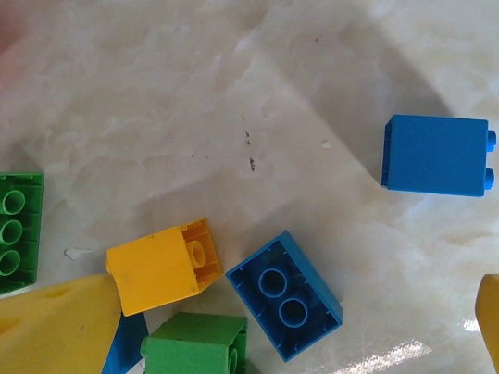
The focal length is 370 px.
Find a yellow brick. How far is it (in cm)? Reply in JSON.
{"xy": [162, 266], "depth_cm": 16.3}
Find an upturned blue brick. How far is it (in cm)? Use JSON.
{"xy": [282, 295], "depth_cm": 16.9}
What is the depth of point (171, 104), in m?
0.20
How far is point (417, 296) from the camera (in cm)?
17.7
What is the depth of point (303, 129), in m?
0.19
